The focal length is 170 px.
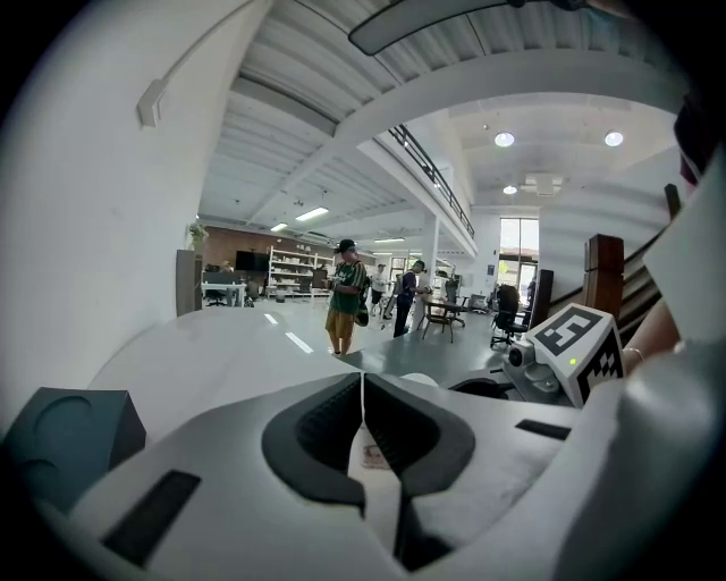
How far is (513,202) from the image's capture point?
4.44 m

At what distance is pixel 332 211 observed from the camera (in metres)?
4.25

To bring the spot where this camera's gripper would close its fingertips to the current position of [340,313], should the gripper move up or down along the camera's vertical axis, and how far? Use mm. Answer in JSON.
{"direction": "down", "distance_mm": 228}

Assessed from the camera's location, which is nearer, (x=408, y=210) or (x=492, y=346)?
(x=492, y=346)

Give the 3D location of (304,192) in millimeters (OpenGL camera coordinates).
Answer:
(-1194, 2051, -3184)

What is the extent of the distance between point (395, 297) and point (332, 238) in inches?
112.54

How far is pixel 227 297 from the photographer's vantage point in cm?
369.0

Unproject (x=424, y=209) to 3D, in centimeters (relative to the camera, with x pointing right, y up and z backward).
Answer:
(119.3, 155.2, -297.8)

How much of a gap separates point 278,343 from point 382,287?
13.411ft

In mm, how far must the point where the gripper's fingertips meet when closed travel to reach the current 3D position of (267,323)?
646

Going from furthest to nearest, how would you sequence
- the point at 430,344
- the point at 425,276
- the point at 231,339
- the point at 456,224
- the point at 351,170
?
1. the point at 456,224
2. the point at 425,276
3. the point at 430,344
4. the point at 351,170
5. the point at 231,339

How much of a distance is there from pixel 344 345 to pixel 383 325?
206.6 centimetres

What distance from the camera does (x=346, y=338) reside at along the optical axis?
2.15 metres

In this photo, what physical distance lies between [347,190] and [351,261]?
1.90 meters

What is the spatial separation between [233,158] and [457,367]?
4.44 meters

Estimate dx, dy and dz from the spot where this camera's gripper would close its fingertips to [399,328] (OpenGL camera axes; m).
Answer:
(0.717, -0.673, -3.094)

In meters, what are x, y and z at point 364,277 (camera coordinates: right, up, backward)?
(0.031, 0.157, -2.014)

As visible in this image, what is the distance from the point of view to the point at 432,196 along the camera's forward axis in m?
2.95

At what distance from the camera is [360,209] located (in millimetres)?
4035

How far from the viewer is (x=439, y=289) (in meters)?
4.38

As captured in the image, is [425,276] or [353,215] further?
[353,215]

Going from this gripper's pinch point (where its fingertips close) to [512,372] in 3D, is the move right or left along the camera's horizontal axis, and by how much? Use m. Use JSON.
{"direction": "right", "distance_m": 0.140}

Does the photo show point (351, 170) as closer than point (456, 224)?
Yes

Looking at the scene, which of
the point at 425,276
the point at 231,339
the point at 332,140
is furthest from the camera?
the point at 425,276

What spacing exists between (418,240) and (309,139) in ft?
11.79

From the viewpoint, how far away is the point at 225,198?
3.16 metres

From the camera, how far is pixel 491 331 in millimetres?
3492
